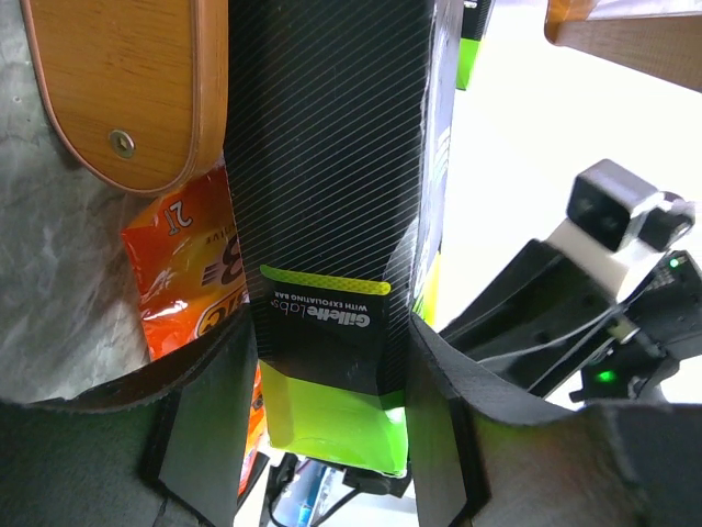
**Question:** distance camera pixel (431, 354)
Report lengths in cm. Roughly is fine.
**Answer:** 10

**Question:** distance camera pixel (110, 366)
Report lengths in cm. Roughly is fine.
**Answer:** 15

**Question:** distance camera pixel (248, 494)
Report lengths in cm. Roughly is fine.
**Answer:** 26

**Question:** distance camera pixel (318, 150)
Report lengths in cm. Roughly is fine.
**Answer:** 10

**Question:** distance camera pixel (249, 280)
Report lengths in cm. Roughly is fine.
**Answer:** 13

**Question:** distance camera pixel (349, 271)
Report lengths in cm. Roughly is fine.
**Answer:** 12

